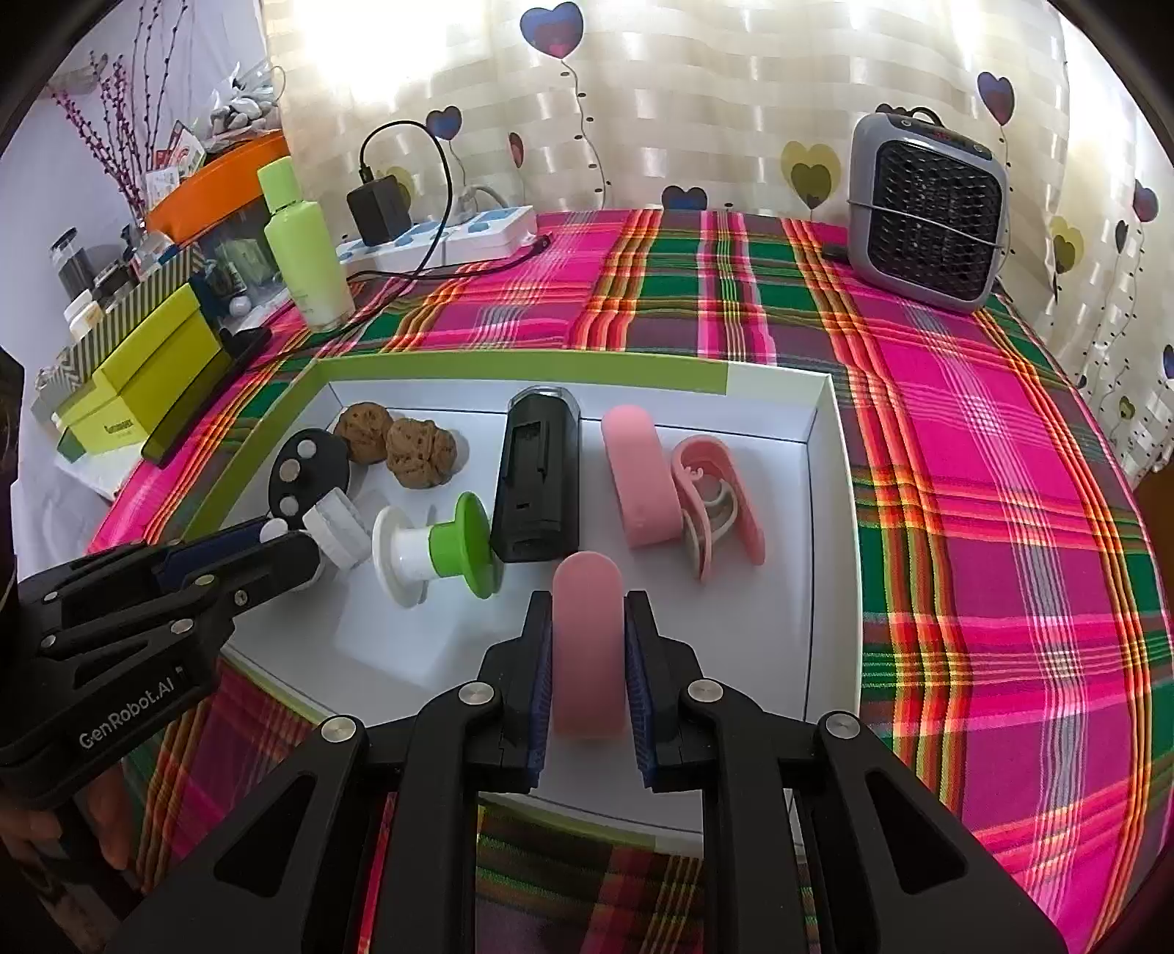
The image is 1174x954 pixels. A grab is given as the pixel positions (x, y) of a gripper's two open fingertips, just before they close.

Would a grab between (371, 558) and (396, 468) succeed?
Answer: No

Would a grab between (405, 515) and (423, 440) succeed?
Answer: Yes

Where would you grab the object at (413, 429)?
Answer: [[379, 483], [485, 454]]

